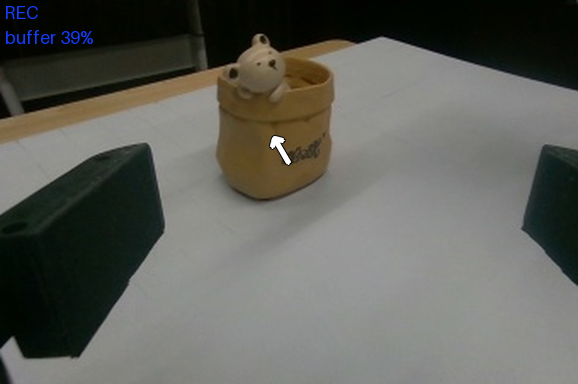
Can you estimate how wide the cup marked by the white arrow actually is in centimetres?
7.4
